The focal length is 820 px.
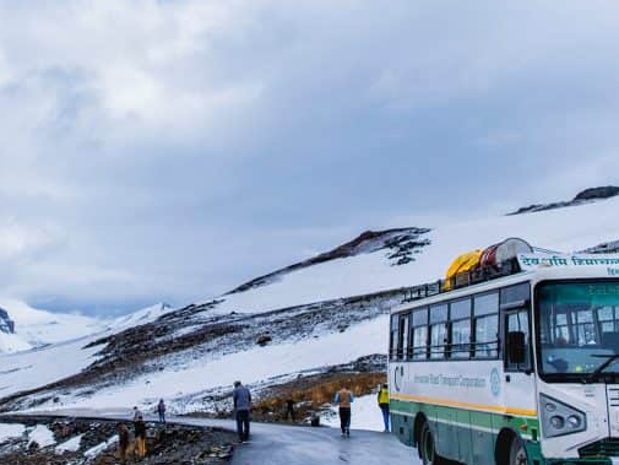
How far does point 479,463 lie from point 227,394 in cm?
4209

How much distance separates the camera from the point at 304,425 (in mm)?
36513

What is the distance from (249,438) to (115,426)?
1553 centimetres

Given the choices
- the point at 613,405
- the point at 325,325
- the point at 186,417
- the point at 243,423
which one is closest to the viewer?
the point at 613,405

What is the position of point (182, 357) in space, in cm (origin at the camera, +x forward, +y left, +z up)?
(7748, 1224, -1201)

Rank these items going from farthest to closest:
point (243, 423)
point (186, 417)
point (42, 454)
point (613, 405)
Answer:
point (186, 417) → point (42, 454) → point (243, 423) → point (613, 405)

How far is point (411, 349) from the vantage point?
60.1 feet

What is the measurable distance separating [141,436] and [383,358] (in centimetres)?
2852

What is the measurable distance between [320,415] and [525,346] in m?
28.5

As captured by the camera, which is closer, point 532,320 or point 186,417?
point 532,320

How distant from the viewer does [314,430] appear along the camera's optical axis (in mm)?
32910

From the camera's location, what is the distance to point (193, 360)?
75464 mm

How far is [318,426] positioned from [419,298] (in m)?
18.8

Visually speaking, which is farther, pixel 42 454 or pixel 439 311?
pixel 42 454

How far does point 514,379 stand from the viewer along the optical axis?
12.5 meters

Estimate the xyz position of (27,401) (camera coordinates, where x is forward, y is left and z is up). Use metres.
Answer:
(75.44, 26.90, -16.25)

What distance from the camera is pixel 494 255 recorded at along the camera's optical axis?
15687mm

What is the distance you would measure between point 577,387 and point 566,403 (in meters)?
0.27

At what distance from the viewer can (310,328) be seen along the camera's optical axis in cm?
7753

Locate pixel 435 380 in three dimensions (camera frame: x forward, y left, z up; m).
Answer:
(16.51, -2.41, -2.90)

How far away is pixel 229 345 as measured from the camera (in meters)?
78.8

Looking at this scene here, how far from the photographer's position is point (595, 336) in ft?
39.0
